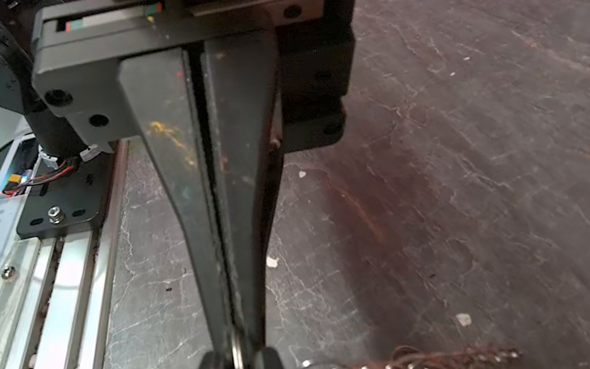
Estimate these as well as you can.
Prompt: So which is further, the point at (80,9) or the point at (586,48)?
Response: The point at (586,48)

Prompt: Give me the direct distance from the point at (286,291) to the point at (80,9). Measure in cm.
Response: 20.4 centimeters

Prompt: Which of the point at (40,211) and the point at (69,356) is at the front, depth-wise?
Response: The point at (69,356)

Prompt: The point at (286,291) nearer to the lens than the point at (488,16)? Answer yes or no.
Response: Yes

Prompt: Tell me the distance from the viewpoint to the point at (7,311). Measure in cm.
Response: 27.6 centimeters

